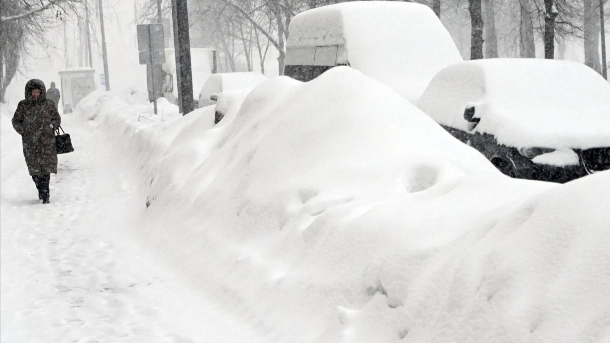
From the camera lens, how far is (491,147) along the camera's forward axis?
6852 millimetres

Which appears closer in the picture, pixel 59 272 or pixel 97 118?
pixel 59 272

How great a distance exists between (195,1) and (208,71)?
3.56 m

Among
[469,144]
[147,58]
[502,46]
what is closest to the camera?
[469,144]

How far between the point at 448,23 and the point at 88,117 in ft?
128

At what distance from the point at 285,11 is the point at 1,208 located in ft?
71.6

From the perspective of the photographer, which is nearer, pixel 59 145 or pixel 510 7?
pixel 59 145

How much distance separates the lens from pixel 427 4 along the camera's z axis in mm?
22562

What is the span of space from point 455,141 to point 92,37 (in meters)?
12.6

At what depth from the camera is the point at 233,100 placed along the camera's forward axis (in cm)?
884

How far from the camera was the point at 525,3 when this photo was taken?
18.8 meters

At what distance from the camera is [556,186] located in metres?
3.67

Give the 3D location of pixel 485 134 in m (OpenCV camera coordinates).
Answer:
(1.80, -0.37, 6.99)

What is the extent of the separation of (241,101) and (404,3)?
335 centimetres

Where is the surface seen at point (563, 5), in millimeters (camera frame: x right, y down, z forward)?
(5862, -3759, 15875)

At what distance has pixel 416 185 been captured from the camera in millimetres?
5035

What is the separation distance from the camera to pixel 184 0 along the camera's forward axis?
12000mm

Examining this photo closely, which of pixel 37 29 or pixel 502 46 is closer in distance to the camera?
pixel 37 29

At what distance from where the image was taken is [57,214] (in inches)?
331

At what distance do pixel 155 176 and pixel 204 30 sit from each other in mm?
38720

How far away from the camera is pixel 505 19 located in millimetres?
51906

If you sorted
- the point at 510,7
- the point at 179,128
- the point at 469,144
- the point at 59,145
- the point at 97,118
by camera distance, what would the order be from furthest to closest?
the point at 510,7, the point at 97,118, the point at 179,128, the point at 59,145, the point at 469,144

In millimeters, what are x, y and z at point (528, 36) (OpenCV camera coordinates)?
(7924, -4762, 24812)
